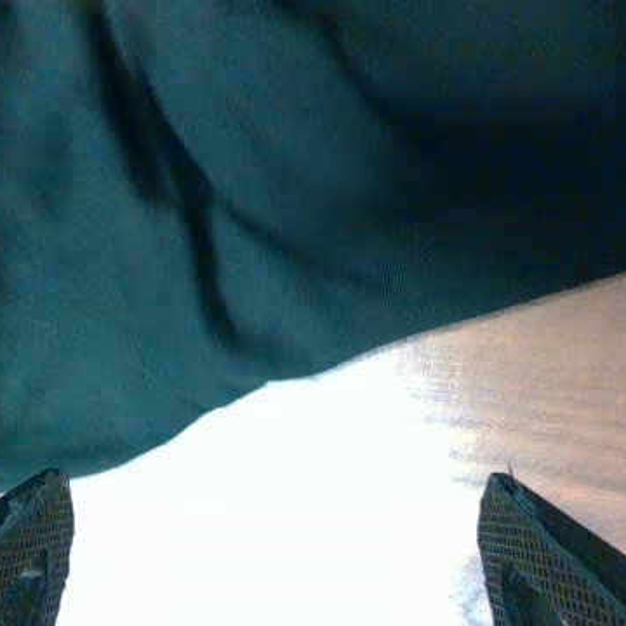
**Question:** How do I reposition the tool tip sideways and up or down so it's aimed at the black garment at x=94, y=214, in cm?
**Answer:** left 5.7 cm, then up 2.6 cm

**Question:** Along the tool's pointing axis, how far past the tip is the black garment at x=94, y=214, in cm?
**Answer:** roughly 9.8 cm

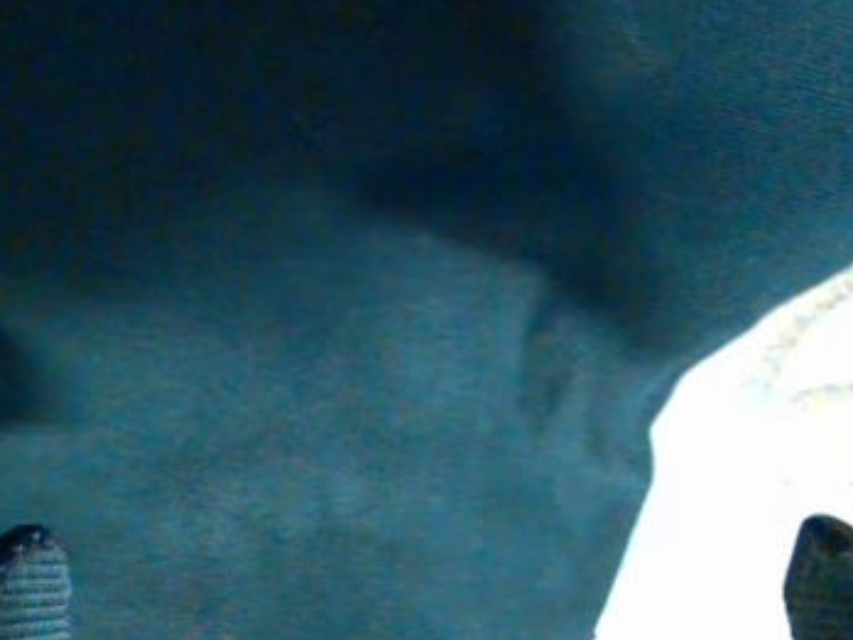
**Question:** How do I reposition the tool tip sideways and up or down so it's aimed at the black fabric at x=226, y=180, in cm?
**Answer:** left 3.7 cm, then up 1.9 cm

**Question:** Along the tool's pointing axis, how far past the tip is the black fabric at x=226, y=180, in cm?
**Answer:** roughly 8.4 cm

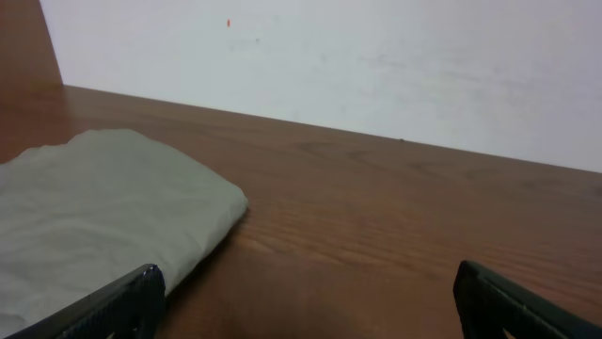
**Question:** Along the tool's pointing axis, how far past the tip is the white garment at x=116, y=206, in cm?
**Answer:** roughly 13.7 cm

